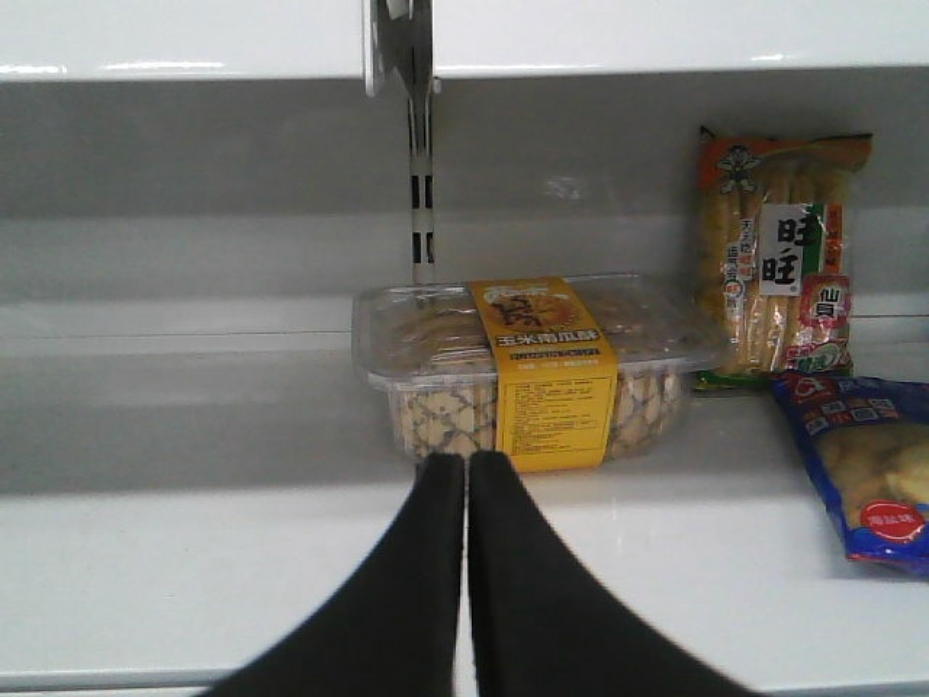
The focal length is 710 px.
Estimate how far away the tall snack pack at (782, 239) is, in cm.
54.1
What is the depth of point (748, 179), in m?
0.544
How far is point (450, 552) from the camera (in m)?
0.085
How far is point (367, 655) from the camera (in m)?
0.063
